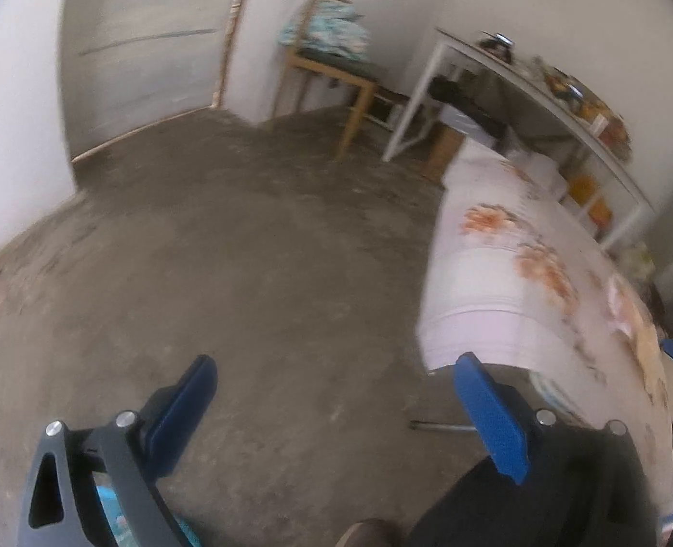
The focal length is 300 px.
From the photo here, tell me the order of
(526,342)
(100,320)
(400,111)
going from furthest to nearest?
(400,111) > (100,320) > (526,342)

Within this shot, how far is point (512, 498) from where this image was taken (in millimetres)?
43

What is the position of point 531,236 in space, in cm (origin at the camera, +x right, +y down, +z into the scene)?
(25.3, -5.0, 32.4)

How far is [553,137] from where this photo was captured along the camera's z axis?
64.50 inches

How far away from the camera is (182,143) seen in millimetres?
1024

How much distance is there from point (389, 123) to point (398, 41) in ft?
2.60

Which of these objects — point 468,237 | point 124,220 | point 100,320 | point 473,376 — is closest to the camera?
point 473,376

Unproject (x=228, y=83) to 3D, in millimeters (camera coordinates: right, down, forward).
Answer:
(-537, -951, 1196)

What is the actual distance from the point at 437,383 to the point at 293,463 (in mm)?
415

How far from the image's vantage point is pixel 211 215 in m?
0.83

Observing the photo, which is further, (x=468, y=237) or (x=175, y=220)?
(x=175, y=220)

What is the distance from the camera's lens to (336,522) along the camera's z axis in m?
0.42

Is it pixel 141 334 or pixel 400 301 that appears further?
pixel 400 301

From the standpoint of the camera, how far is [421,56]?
1.99 metres

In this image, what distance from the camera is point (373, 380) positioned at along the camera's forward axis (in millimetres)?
660

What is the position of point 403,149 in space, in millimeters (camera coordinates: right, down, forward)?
(392, -725, 1609)

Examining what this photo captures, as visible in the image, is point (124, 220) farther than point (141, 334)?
Yes

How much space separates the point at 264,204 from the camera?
92.7cm

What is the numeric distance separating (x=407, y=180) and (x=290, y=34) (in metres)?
0.88

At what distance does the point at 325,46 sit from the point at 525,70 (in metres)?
1.01

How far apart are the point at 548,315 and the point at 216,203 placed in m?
0.90

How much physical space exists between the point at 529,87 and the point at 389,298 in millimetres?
1007

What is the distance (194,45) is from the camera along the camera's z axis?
3.012 ft
